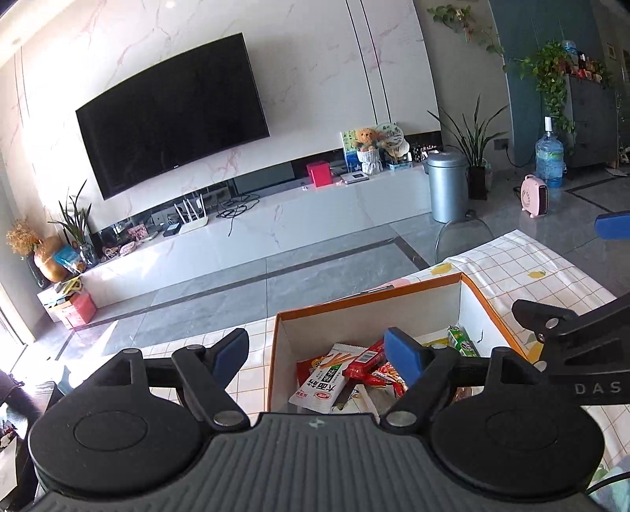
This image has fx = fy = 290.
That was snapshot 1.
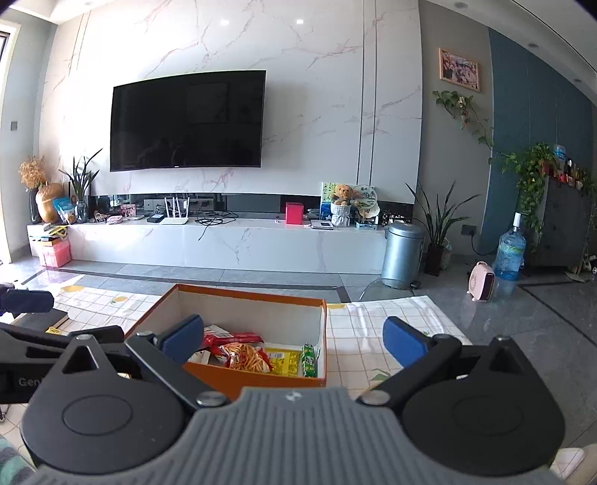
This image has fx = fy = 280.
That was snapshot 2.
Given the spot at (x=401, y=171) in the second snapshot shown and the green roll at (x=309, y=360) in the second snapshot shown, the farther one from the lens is the spot at (x=401, y=171) in the second snapshot shown.
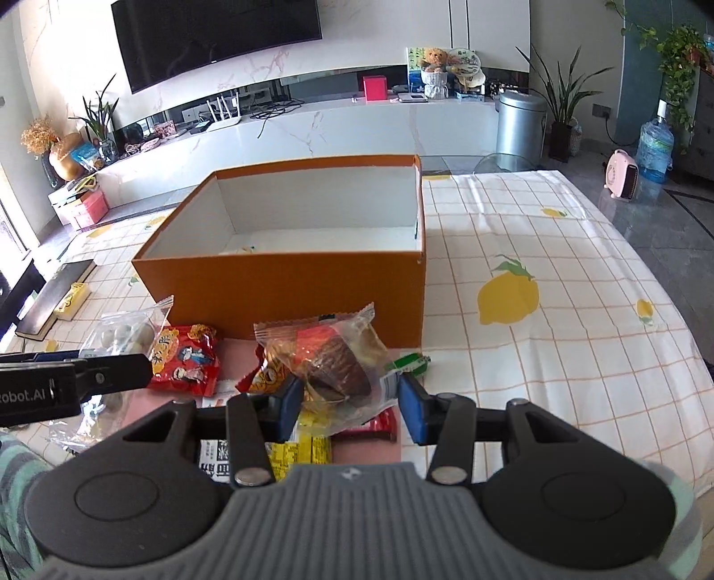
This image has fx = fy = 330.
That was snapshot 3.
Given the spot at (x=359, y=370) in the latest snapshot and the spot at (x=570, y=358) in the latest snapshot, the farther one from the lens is the spot at (x=570, y=358) in the latest snapshot.
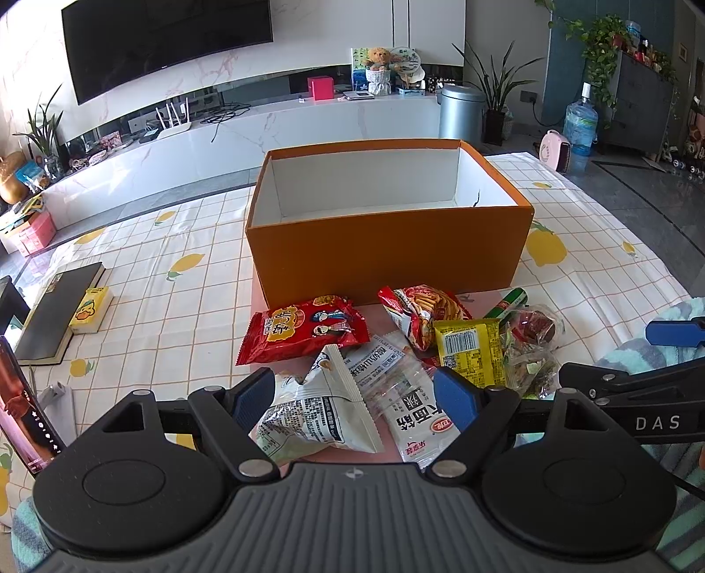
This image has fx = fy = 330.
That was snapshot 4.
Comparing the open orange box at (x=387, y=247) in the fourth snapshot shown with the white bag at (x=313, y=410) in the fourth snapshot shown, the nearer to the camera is the white bag.
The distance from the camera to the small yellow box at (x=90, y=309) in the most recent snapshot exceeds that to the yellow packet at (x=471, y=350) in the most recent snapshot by 72 mm.
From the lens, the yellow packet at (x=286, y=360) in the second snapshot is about 480 mm away.
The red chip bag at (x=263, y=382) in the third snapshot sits 266 mm from the camera.
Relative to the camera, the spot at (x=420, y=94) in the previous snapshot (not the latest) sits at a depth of 1571 mm.
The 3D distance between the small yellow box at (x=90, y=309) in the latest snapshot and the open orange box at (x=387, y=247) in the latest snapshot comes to 408 mm.
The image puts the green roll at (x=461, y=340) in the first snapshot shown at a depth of 408 mm.
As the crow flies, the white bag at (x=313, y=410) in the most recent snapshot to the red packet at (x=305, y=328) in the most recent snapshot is 104 mm.
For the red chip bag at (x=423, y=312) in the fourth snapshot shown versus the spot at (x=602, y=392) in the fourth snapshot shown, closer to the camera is the spot at (x=602, y=392) in the fourth snapshot shown.
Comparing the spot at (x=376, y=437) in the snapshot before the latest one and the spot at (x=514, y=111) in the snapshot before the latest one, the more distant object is the spot at (x=514, y=111) in the snapshot before the latest one.
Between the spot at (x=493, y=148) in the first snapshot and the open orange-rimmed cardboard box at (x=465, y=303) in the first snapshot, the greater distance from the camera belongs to the spot at (x=493, y=148) in the first snapshot.
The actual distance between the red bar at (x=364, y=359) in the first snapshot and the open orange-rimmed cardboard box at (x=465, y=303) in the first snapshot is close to 183 mm.
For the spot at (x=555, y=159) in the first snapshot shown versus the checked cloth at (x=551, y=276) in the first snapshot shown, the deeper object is the spot at (x=555, y=159) in the first snapshot shown.
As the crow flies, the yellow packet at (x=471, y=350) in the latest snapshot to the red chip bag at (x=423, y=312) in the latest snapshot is 56 mm.
